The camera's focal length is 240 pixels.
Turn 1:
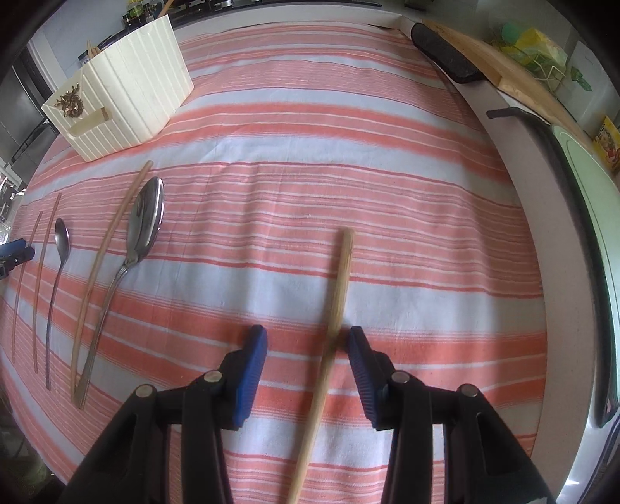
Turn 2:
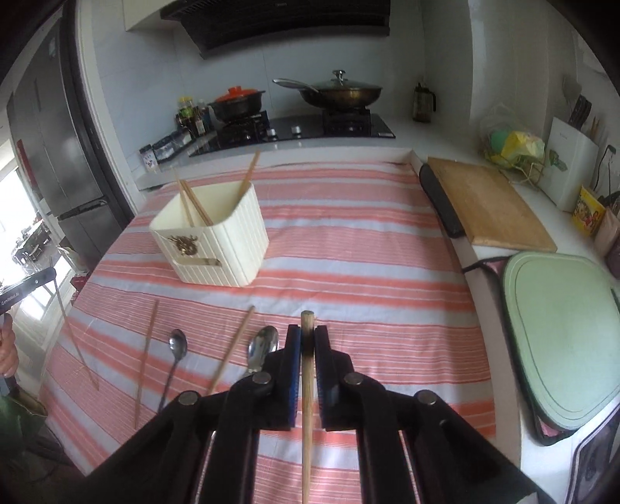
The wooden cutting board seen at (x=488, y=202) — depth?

34.7 cm.

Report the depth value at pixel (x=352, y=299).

33.5 cm.

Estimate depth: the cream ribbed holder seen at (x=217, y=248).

31.3 cm.

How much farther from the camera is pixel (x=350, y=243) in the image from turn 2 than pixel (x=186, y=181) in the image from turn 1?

24.9 cm.

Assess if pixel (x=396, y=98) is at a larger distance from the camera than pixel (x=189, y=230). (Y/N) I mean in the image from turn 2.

Y.

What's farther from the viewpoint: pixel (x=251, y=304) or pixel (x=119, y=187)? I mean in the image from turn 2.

Pixel (x=119, y=187).

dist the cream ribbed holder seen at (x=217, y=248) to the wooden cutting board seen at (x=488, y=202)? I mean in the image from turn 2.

48.5 cm.

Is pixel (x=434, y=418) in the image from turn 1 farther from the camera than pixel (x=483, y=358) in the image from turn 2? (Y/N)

N.

